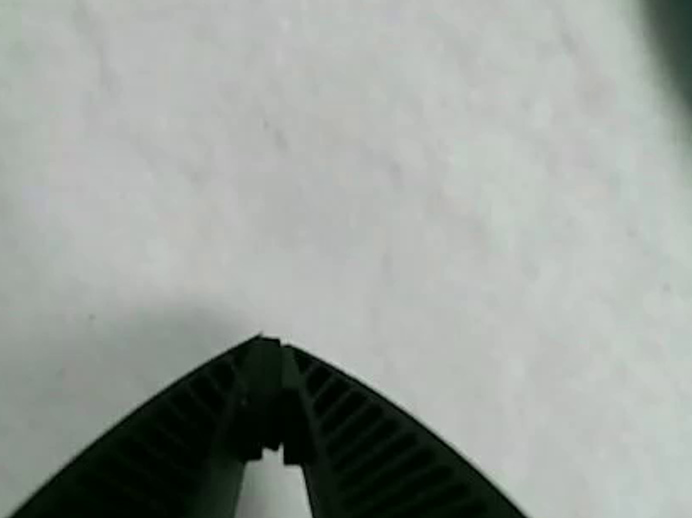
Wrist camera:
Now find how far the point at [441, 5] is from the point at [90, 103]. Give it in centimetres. Roughly 7.6 centimetres in a straight line.
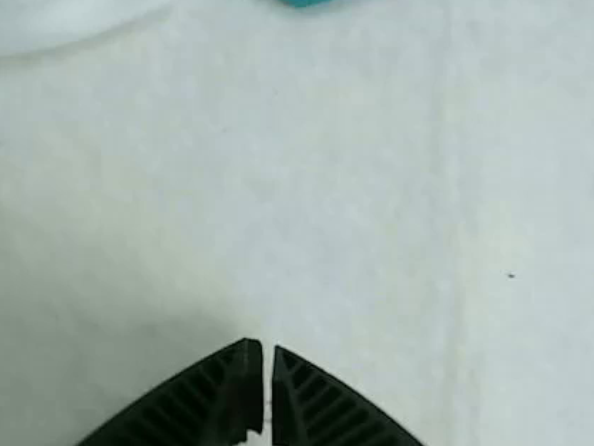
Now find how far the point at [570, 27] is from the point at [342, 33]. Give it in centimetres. Roughly 5.5 centimetres in a straight line.
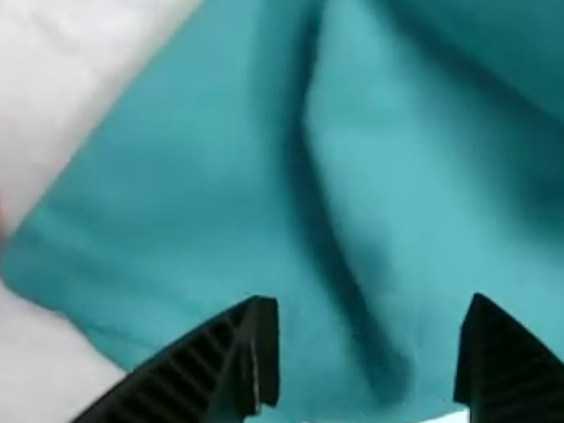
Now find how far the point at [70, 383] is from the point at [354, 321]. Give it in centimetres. Roughly 7.7 centimetres in a straight line.
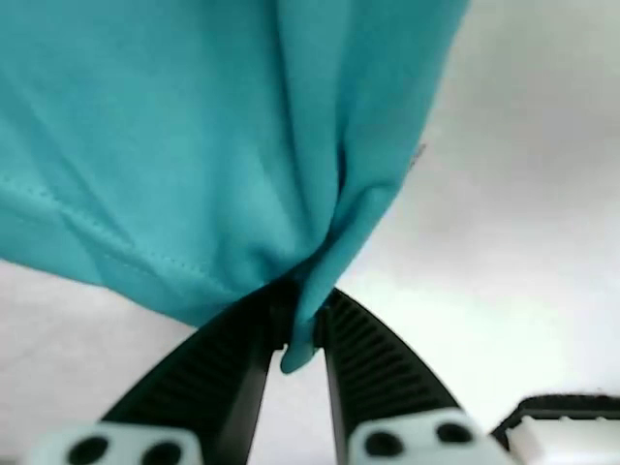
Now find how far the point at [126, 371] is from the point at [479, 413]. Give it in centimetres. Roughly 11.1 centimetres in a straight line.
